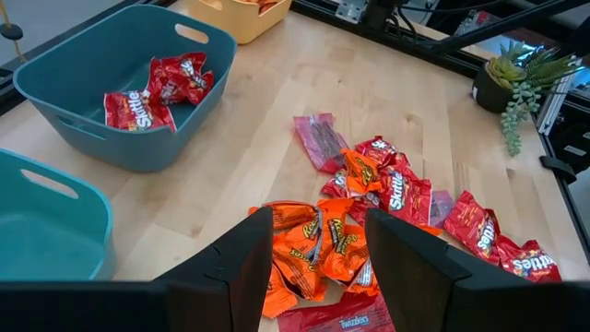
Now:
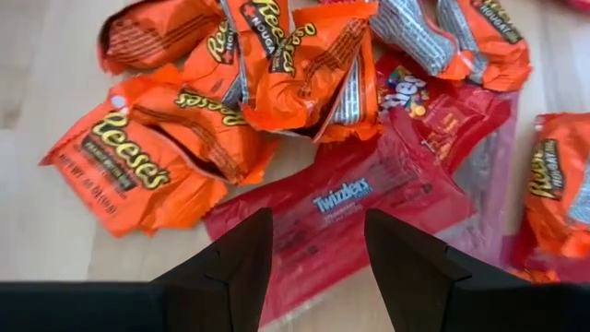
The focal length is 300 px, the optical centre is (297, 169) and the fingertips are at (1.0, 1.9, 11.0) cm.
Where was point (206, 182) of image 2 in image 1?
[288, 295]
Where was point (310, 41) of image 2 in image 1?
[353, 243]
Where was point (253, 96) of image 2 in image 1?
[322, 259]
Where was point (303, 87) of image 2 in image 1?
[347, 262]
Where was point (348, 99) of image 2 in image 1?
[364, 273]
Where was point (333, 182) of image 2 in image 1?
[350, 314]
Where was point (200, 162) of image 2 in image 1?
[289, 284]
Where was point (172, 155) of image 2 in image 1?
[276, 276]
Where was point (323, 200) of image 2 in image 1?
[344, 322]
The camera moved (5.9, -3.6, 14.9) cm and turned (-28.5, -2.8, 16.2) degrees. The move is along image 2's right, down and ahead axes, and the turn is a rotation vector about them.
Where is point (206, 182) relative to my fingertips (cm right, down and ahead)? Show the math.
Match in image 1: (288, 295)
Lens distortion: small
With the camera's turn undone = (288, 295) rotated by (28.5, 2.8, -16.2) degrees = (315, 137)
Parallax in x = 315 - 206 = 109 px
Pixels from centre = 315 - 297 = 18 px
Depth = (focal length * move right - pixels from centre * move ahead) / parallax = (300 * 5.9 - 18 * 14.9) / 109 = (1770 - 268.2) / 109 = 1501.8 / 109 = 13.8 cm
Right of the camera = (x - centre x) * depth / focal length = (206 - 297) * 13.8 / 300 = -4.2 cm
Down from the camera = (y - centre y) * depth / focal length = (182 - 169) * 13.8 / 300 = 0.6 cm
From the fingertips = (right, down, depth) - fingertips = (-4.2, 0.6, 13.8) - (1.0, 1.9, 11.0) = (-5.2, -1.3, 2.8) cm
Is that point where the fingertips would close? no
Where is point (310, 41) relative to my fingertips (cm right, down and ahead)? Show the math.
Match in image 1: (353, 243)
Lens distortion: small
With the camera's turn undone = (353, 243) rotated by (28.5, 2.8, -16.2) degrees = (367, 71)
Parallax in x = 367 - 310 = 57 px
Pixels from centre = 367 - 297 = 70 px
Depth = (focal length * move right - pixels from centre * move ahead) / parallax = (300 * 5.9 - 70 * 14.9) / 57 = (1770 - 1043) / 57 = 727 / 57 = 12.8 cm
Right of the camera = (x - centre x) * depth / focal length = (310 - 297) * 12.8 / 300 = 0.6 cm
Down from the camera = (y - centre y) * depth / focal length = (41 - 169) * 12.8 / 300 = -5.5 cm
From the fingertips = (right, down, depth) - fingertips = (0.6, -5.5, 12.8) - (1.0, 1.9, 11.0) = (-0.4, -7.4, 1.8) cm
Is that point where the fingertips would close? no
